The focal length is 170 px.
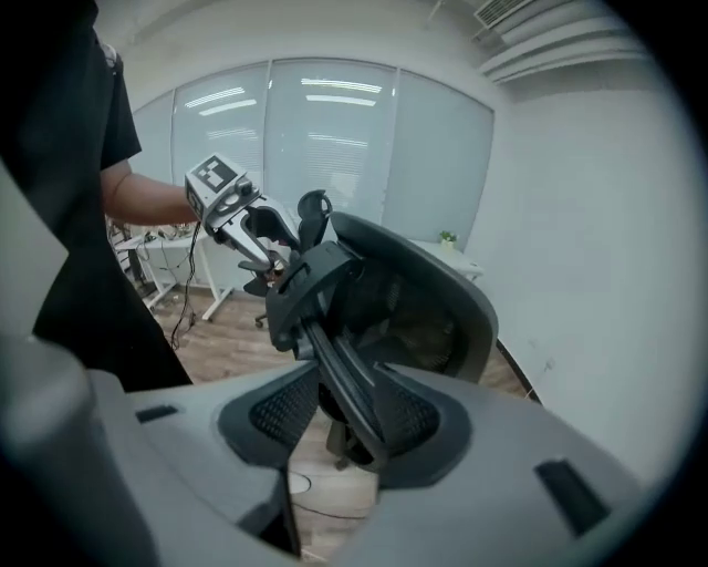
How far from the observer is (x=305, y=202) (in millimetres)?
892

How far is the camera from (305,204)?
2.942ft

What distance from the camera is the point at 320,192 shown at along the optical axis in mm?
909
